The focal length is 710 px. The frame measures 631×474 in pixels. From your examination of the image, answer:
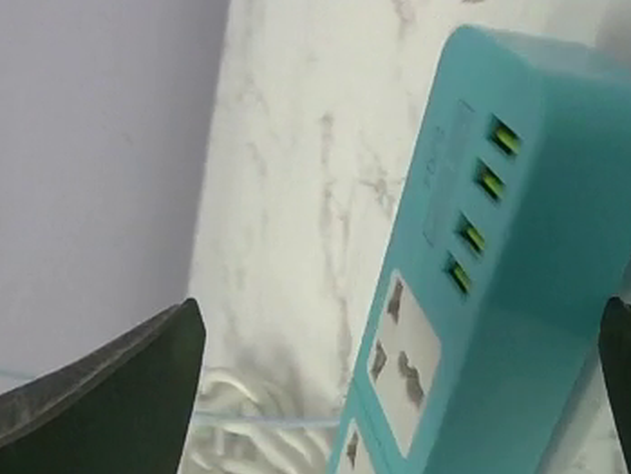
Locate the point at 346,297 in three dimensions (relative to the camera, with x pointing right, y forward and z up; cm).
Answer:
(1.3, 28.5, -2.4)

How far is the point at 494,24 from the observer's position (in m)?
0.20

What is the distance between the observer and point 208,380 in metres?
0.35

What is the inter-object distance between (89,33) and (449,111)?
0.41 meters

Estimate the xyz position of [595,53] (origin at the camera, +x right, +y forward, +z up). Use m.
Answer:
(0.062, 0.149, 0.041)

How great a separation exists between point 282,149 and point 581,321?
24.1cm

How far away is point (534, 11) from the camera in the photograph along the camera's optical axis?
0.614ft

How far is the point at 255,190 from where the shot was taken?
0.40m

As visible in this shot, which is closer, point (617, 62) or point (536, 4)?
point (617, 62)

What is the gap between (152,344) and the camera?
0.13 m

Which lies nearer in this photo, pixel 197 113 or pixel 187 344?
pixel 187 344

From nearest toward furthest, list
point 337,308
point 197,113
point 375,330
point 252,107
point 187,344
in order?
point 187,344
point 375,330
point 337,308
point 252,107
point 197,113

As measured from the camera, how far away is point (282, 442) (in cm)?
30.5

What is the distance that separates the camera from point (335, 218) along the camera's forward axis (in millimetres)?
299

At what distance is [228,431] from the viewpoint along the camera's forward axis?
0.34m

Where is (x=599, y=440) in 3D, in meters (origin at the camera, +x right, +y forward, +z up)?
(0.066, 0.157, -0.047)

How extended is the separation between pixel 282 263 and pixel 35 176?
0.814 ft

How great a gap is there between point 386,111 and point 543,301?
0.14m

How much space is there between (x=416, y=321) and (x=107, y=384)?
0.07 meters

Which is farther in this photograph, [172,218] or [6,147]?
[172,218]

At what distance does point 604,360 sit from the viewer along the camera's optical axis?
0.14m

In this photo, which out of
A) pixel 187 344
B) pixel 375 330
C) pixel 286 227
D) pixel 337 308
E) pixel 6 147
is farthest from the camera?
pixel 6 147

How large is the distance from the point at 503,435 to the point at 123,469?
82 mm
